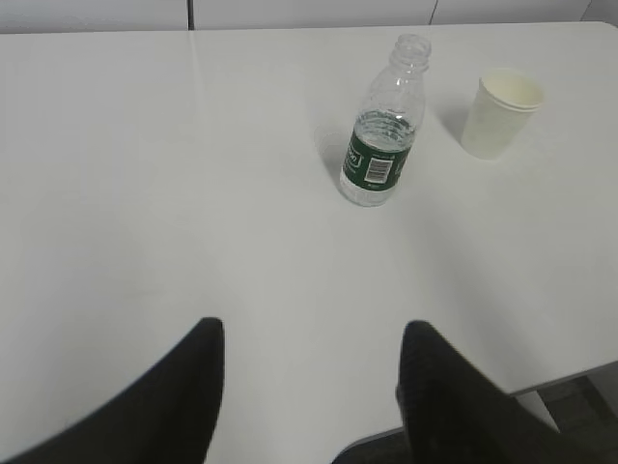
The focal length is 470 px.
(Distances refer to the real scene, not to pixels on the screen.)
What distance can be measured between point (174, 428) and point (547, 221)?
0.50m

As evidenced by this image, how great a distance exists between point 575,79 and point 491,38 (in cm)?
14.5

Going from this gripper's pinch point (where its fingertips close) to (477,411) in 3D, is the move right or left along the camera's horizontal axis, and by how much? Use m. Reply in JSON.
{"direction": "right", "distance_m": 0.026}

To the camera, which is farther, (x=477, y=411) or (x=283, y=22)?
(x=283, y=22)

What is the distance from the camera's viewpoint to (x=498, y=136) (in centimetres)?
52.9

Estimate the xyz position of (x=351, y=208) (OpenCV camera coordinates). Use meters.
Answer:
(0.043, -0.008, 0.480)

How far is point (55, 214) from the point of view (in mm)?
429

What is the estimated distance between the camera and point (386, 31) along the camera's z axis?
0.74 metres

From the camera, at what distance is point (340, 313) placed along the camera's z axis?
0.40 m

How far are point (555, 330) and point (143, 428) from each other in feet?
1.37

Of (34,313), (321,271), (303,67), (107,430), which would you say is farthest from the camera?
(303,67)

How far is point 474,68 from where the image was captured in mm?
702

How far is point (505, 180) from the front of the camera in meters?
0.54

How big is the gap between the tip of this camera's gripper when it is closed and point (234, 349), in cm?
26.0

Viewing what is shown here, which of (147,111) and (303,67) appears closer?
(147,111)

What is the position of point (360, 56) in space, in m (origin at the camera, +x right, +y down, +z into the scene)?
(0.074, -0.229, 0.684)

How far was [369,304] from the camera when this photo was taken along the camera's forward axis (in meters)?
0.41

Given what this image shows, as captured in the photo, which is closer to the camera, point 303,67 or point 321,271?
point 321,271

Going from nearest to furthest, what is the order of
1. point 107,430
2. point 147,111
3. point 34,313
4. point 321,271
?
point 107,430, point 34,313, point 321,271, point 147,111

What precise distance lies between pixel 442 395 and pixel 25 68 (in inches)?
24.85

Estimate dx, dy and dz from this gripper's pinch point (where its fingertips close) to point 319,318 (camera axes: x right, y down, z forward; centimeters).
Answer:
(0.6, 5.2, 27.0)

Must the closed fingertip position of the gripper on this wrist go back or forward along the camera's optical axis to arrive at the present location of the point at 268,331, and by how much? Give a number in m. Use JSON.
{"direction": "forward", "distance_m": 0.257}

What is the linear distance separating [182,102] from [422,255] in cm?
32.6

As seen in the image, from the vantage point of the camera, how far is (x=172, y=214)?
0.45 metres

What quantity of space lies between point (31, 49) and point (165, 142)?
9.52 inches

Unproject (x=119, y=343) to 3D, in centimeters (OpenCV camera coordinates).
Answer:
(-14.1, 9.5, 35.6)

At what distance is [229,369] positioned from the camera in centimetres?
35.3
